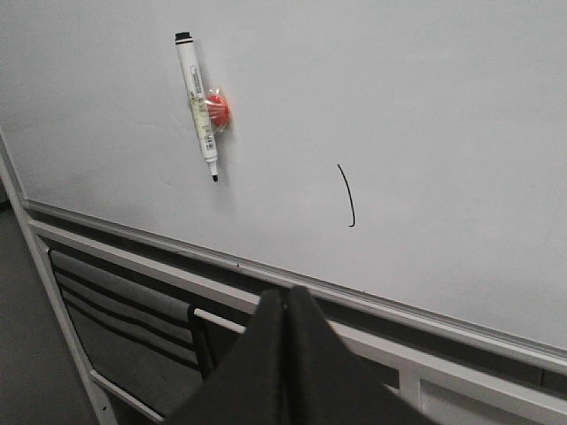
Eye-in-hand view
1. Is the orange-red magnet near 217,108 more distant from the camera than 20 cm?
a. Yes
b. No
a
2. Of the surface at 473,203 and the surface at 36,65, which sits deeper in the scene?
a. the surface at 36,65
b. the surface at 473,203
a
3. Which of the two, the surface at 302,292 or the surface at 519,132, is further from the camera?
a. the surface at 519,132
b. the surface at 302,292
a
